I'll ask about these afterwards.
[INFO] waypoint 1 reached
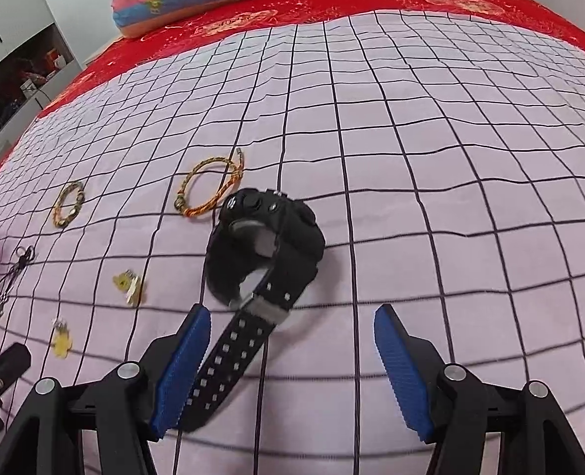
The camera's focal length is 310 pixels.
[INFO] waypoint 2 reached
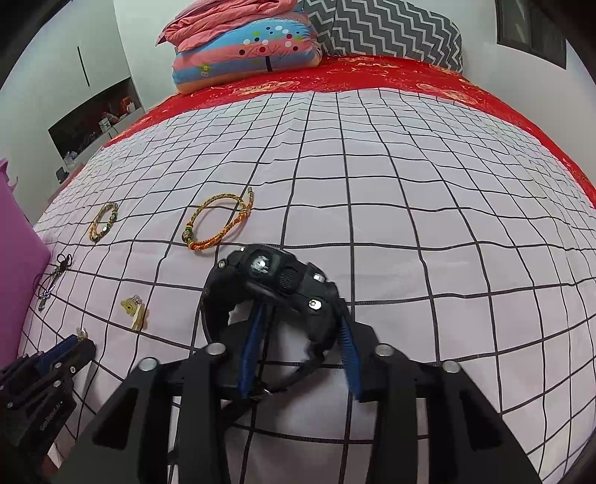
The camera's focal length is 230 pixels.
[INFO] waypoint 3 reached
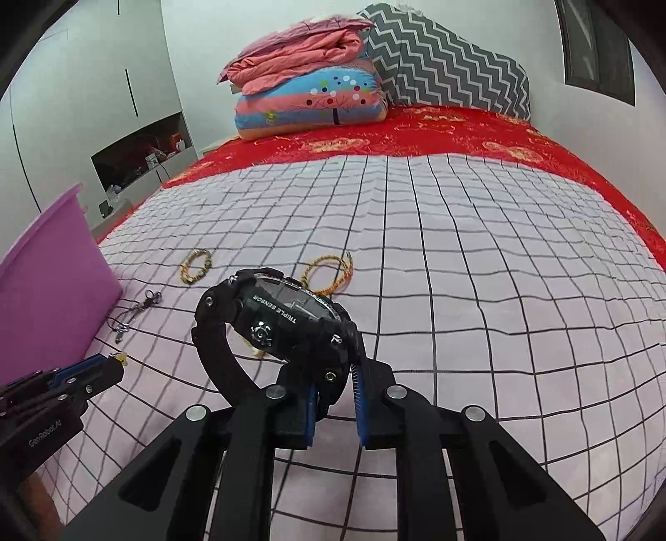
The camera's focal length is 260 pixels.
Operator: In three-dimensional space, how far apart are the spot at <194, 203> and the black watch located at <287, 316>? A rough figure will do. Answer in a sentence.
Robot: The distance from the spot at <194, 203> to the black watch located at <287, 316> is 55 centimeters.
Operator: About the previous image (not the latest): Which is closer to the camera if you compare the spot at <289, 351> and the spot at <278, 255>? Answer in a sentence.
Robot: Comparing the spot at <289, 351> and the spot at <278, 255>, the smaller distance from the camera belongs to the spot at <278, 255>.
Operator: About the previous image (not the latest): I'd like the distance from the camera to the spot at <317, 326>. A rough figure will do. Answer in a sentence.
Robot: Measured from the camera, the spot at <317, 326> is 8 centimeters away.
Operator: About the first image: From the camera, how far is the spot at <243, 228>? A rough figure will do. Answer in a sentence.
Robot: In camera coordinates, the spot at <243, 228> has a depth of 16 centimeters.
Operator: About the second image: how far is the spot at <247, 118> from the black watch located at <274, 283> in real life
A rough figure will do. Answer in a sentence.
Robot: The actual distance between the black watch located at <274, 283> and the spot at <247, 118> is close to 36 centimeters.
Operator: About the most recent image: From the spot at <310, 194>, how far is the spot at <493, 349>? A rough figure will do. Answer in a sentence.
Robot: distance from the spot at <310, 194> to the spot at <493, 349> is roughly 37 centimeters
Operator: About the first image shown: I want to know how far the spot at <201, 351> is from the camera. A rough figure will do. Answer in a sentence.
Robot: The range from the camera to the spot at <201, 351> is 10 centimeters.
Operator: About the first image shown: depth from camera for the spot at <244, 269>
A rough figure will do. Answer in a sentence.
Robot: Along the camera's viewing axis, the spot at <244, 269> is 18 centimeters out.
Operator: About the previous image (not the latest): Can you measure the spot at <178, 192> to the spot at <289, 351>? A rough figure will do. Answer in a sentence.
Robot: The vector from the spot at <178, 192> to the spot at <289, 351> has a length of 20 centimeters.
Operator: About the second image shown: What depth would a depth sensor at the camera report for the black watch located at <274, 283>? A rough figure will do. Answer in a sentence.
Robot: The black watch located at <274, 283> lies at roughly 9 centimeters from the camera.
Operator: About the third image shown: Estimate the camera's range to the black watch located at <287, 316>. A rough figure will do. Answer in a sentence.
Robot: The distance between the lens and the black watch located at <287, 316> is 9 centimeters.
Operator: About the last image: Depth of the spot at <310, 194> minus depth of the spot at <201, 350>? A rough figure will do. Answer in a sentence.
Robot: The spot at <310, 194> is farther from the camera than the spot at <201, 350> by 33 centimeters.
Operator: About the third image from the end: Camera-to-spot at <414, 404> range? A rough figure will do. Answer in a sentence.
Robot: Along the camera's viewing axis, the spot at <414, 404> is 7 centimeters out.
